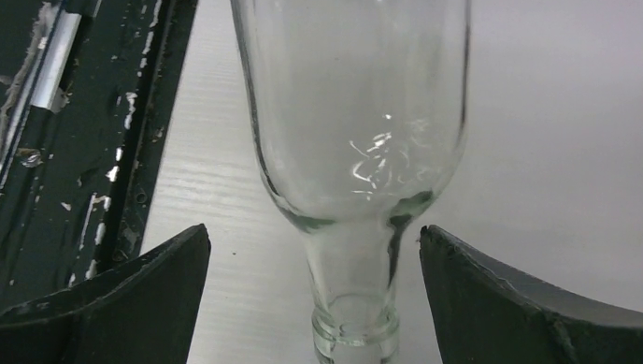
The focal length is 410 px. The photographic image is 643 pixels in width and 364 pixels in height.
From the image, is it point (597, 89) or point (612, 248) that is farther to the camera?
point (597, 89)

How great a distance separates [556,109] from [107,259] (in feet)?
0.93

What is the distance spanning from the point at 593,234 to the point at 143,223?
0.840ft

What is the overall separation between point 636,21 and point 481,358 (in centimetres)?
31.5

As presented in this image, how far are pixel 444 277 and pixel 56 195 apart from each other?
20.6cm

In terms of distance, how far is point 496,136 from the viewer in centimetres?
25.1

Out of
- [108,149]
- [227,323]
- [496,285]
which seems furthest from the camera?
[108,149]

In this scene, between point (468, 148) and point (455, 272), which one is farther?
point (468, 148)

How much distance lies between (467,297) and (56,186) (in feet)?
0.72

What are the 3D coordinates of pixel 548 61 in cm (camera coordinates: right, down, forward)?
(15.3, -8.1, 27.3)

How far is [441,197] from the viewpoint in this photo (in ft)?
0.77

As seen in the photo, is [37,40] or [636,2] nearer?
[37,40]

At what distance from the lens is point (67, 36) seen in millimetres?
251

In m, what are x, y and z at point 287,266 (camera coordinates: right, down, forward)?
(-0.018, 0.045, 0.215)

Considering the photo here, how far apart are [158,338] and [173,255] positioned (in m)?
0.02

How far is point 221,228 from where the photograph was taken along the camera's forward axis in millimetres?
219

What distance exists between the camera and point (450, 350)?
0.12 m

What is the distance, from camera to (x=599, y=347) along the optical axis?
0.06 metres

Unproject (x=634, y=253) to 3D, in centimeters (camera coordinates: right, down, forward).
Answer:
(17.9, 4.1, 23.1)

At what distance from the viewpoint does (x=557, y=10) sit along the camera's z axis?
0.29 metres

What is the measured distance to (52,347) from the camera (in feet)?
0.20

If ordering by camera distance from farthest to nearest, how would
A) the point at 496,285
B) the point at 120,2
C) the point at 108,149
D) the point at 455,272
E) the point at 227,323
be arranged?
the point at 120,2
the point at 108,149
the point at 227,323
the point at 455,272
the point at 496,285

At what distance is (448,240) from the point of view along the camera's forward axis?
122 millimetres
